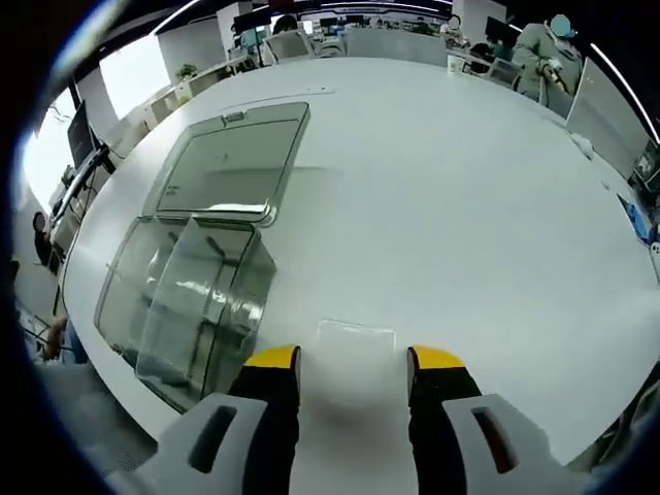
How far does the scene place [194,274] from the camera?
125mm

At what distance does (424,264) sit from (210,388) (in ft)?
0.51

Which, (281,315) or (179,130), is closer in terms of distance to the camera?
(281,315)

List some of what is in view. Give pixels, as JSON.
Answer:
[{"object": "small clear divider", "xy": [354, 347]}]

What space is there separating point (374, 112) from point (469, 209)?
0.733ft

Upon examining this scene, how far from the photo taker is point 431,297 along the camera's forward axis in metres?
0.14

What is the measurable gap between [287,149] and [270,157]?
0.046 feet

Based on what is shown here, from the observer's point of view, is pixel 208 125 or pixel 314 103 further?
pixel 314 103

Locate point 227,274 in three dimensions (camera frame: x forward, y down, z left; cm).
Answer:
(15.3, 1.9, 9.4)

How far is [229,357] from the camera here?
0.311 ft

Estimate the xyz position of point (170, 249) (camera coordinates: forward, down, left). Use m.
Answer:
(0.147, -0.001, 0.157)

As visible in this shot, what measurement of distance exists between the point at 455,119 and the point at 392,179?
0.23 m

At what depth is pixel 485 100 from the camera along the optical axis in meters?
0.39

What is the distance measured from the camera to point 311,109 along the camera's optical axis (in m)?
0.31

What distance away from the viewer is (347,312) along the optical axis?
13.6cm

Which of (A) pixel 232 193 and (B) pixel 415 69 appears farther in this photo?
(B) pixel 415 69

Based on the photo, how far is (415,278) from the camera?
146 millimetres

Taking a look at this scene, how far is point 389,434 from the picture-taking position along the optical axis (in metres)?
0.09
